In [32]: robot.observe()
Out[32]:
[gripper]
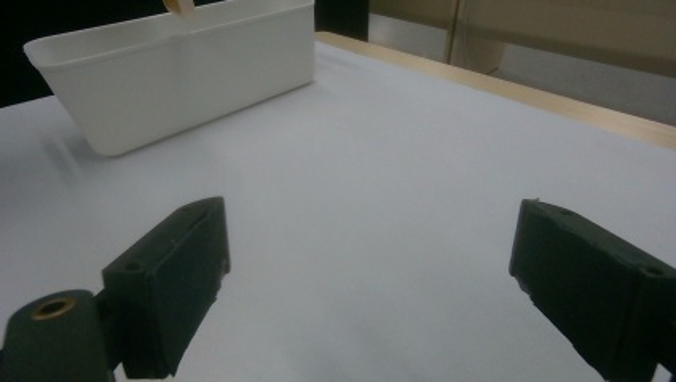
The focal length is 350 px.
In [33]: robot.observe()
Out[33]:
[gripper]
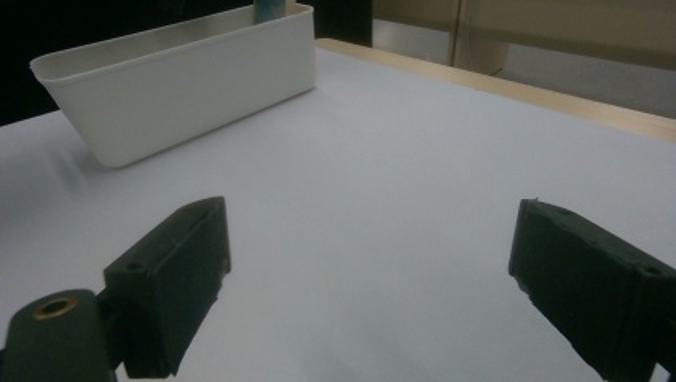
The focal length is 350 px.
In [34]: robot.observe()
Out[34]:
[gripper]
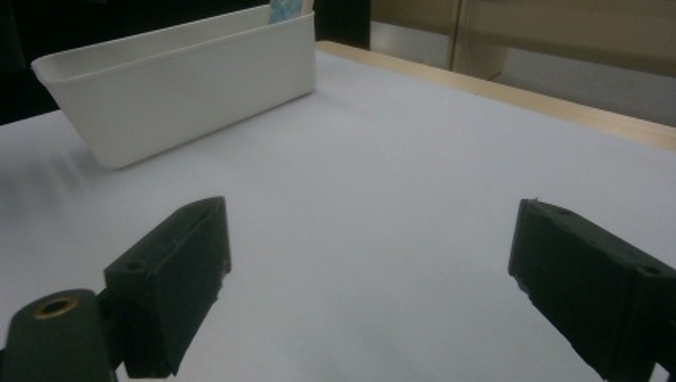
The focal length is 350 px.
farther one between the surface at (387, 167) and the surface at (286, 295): surface at (387, 167)
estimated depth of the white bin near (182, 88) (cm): 33.4
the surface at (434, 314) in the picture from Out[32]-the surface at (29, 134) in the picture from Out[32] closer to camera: surface at (434, 314) in the picture from Out[32]
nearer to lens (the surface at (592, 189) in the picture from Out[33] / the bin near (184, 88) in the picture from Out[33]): surface at (592, 189) in the picture from Out[33]
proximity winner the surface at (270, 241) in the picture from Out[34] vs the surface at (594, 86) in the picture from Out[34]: surface at (270, 241) in the picture from Out[34]
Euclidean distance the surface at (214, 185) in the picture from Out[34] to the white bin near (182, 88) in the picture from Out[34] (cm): 10.5
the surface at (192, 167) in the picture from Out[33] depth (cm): 33.0
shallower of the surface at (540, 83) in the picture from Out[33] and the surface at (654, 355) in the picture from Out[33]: surface at (654, 355) in the picture from Out[33]
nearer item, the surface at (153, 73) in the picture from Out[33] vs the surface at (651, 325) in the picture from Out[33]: surface at (651, 325) in the picture from Out[33]
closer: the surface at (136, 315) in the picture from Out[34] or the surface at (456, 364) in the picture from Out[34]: surface at (136, 315) in the picture from Out[34]
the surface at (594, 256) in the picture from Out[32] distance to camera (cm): 7.1
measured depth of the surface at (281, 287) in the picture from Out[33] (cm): 21.9
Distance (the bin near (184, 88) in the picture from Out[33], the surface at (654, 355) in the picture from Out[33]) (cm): 36.6
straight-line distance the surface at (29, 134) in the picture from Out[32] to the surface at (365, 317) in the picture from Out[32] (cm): 41.3
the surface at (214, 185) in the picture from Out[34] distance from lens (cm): 31.0
